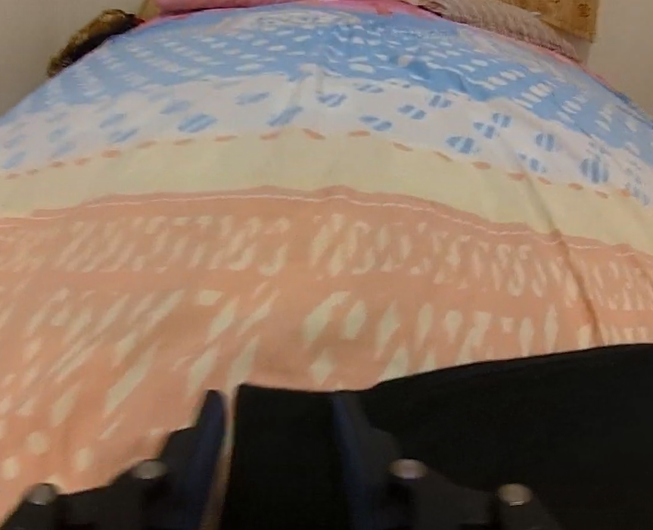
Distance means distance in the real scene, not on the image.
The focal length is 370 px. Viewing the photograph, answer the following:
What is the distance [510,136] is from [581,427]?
257 millimetres

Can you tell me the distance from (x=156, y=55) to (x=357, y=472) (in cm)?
61.5

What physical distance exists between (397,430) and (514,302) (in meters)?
0.087

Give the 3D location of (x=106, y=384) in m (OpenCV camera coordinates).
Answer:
(-0.084, 0.045, 0.116)

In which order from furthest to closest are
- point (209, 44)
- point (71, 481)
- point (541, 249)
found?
point (209, 44)
point (541, 249)
point (71, 481)

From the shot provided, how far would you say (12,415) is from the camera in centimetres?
9.9

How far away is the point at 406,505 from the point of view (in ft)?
0.210

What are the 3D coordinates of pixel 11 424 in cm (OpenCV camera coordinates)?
(-12.7, 6.2, 9.7)

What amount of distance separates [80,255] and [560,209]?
0.984 feet

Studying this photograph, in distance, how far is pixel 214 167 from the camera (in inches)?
8.49

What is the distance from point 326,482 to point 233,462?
0.100 ft

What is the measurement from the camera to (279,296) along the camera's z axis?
0.493 ft

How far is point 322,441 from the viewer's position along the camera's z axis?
10.9 centimetres

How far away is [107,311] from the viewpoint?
14.0 centimetres

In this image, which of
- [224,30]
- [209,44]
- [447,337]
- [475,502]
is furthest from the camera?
[224,30]

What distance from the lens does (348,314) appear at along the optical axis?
0.478 ft

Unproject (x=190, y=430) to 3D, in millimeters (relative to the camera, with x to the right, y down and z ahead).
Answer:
(-35, 43, 84)

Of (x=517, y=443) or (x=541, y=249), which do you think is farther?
(x=541, y=249)

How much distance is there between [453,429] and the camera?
114 millimetres

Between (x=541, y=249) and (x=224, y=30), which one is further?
(x=224, y=30)

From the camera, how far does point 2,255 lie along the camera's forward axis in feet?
0.532

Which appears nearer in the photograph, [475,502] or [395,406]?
[475,502]

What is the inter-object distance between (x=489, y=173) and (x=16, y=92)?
1747 mm
